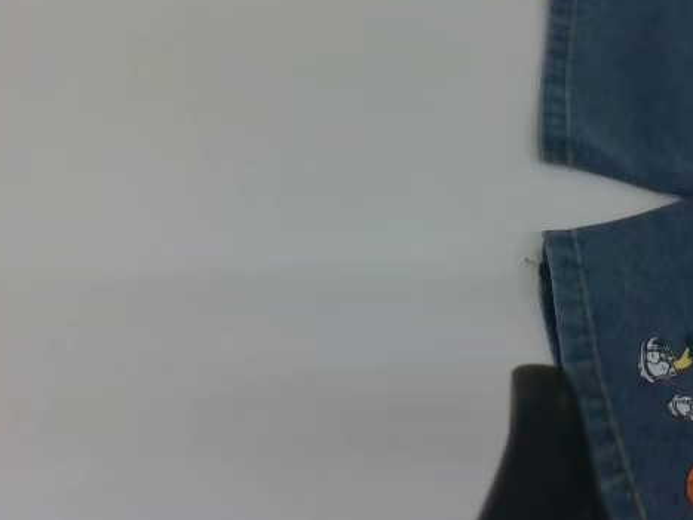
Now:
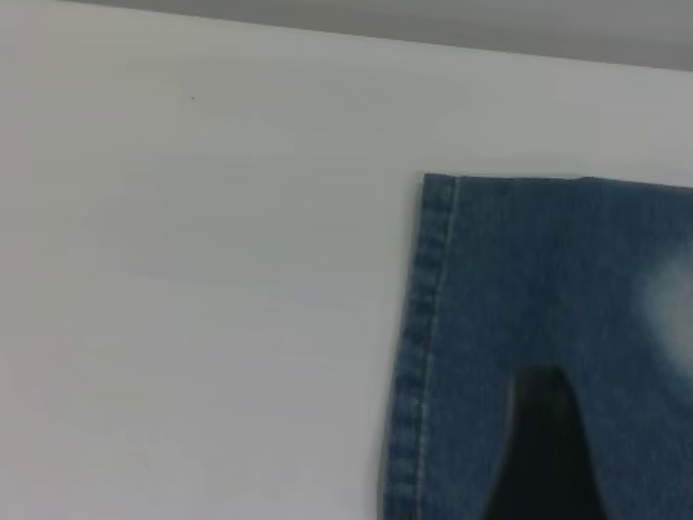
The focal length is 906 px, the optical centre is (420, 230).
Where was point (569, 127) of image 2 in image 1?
out of view
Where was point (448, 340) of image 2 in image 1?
[581, 54]
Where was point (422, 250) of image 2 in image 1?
[555, 5]
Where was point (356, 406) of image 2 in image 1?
[517, 94]
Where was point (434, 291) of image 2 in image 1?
[567, 28]
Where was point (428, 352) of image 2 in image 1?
[566, 63]
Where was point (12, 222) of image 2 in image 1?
[266, 5]
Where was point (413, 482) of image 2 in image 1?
[563, 129]
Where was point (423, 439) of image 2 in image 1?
[568, 109]
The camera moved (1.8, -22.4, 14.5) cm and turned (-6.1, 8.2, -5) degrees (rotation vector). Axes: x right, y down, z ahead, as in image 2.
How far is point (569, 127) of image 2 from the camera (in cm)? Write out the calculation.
Match in image 1: out of view, so can't triangulate
Depth ~ 52.6 cm
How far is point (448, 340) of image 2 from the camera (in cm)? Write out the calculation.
Match in image 1: (581, 54)
Lens distortion: small
Corrected for the turn = (581, 54) rotated by (6.1, -8.2, 5) degrees = (471, -35)
Disparity in y = -35 - 340 = -375 px
Pixels from centre = -35 - 230 = -265 px
Depth = (focal length * move down - pixels from centre * move ahead) / disparity = (906 * (-22.4) - (-265) * 14.5) / (-375) = (-20294.4 - (-3842.5)) / (-375) = -16451.9 / (-375) = 43.9 cm
